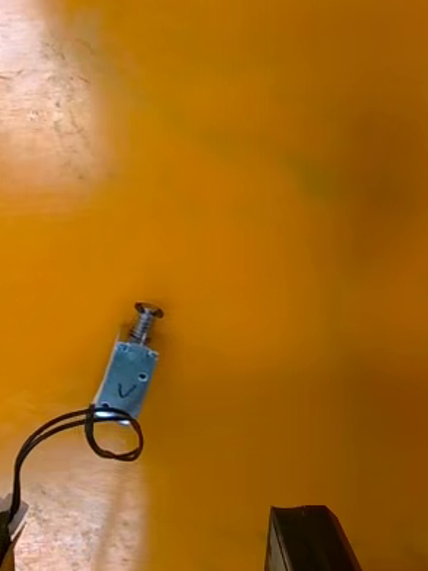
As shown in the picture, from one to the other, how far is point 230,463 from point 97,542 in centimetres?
4.4

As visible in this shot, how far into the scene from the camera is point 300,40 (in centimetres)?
12.7

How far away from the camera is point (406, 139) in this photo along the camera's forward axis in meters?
0.136

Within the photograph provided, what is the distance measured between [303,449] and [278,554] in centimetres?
6.5

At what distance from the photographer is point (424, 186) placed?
0.459ft

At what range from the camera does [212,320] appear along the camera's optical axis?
0.144 metres

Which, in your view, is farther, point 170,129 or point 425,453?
point 425,453

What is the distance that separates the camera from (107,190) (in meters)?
0.132

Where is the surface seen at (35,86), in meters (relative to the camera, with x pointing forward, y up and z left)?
(0.123, 0.045, 0.040)

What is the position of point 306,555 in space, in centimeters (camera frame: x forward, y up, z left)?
(9.1, -4.1, -1.4)

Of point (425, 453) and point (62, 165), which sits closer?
point (62, 165)

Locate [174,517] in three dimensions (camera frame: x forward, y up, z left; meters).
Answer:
(0.161, -0.064, 0.011)

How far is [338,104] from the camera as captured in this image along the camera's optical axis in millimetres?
132

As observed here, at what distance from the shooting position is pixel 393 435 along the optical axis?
160 millimetres

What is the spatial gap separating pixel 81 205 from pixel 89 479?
75 millimetres

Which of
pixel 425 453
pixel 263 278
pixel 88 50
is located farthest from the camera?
pixel 425 453

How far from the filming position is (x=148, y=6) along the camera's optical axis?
4.76 inches

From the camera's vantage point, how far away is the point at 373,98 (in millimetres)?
132

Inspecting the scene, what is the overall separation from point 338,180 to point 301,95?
0.070ft

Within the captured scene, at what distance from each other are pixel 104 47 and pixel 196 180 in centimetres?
3.6

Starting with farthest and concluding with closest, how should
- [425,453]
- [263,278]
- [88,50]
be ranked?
[425,453], [263,278], [88,50]

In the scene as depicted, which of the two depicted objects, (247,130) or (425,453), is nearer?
(247,130)

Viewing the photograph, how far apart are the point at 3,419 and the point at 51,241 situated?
1.96 inches
